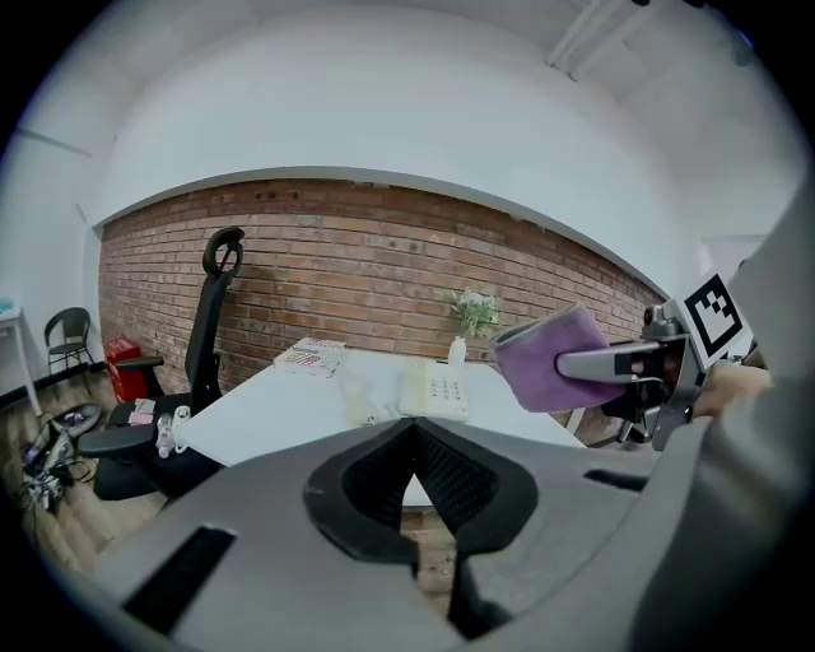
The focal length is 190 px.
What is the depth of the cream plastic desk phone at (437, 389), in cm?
47.5
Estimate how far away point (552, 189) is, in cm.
60.8
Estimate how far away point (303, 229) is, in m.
0.695
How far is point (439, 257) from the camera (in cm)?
76.5
